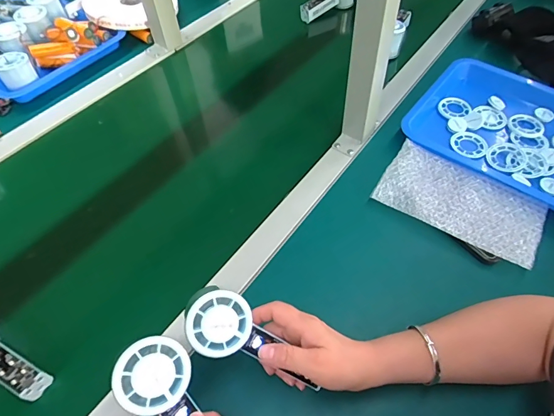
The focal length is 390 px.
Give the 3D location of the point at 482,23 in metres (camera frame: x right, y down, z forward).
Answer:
(0.437, -0.391, 0.793)

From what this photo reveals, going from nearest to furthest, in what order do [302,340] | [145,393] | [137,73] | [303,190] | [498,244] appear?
[145,393], [302,340], [498,244], [303,190], [137,73]

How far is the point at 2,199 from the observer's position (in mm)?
683

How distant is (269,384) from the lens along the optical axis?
16.01 inches

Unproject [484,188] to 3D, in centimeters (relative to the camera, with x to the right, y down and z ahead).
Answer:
(29.9, -2.8, 53.8)

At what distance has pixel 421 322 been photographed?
1.559ft

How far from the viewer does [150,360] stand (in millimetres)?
321

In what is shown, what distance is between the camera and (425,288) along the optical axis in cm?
48.6

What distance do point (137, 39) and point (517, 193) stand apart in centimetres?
75.0

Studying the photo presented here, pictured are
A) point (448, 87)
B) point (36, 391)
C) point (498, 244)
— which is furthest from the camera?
point (448, 87)

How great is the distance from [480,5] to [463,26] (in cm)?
7.1

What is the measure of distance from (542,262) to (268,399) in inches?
14.75

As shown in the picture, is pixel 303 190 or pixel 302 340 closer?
pixel 302 340

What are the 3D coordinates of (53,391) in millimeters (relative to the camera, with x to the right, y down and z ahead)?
(-268, 221, 493)

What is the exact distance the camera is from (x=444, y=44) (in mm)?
750

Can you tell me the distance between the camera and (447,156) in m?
0.577

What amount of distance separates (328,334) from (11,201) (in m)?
0.604

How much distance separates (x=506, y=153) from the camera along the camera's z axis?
23.46 inches

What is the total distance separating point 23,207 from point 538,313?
30.74 inches

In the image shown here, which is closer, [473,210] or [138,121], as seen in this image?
[473,210]

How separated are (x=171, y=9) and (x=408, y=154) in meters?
0.512

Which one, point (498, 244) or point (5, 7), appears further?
point (5, 7)

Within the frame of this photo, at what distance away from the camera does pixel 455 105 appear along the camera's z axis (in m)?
0.666
